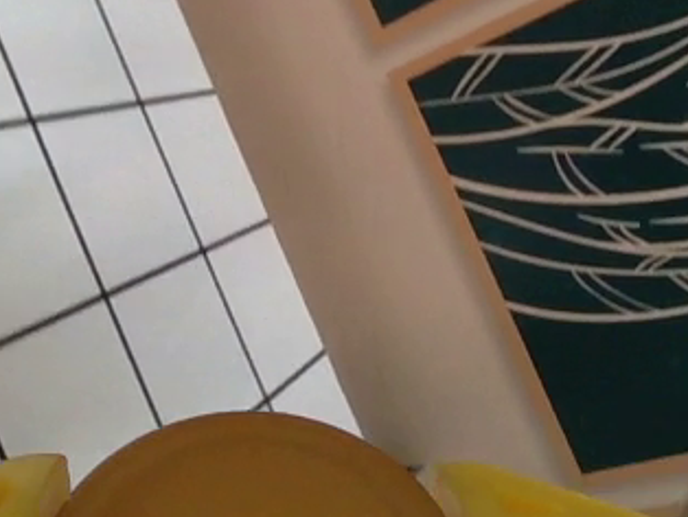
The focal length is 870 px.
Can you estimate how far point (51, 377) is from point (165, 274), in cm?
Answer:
11.4 centimetres or so.
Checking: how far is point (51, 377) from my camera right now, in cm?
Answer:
Around 39.5 centimetres.
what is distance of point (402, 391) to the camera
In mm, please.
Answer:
It's roughly 687 millimetres from the lens.
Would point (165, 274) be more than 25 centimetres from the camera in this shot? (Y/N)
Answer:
Y
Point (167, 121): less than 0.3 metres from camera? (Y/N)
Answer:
N
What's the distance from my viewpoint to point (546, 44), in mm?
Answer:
Around 588 millimetres.
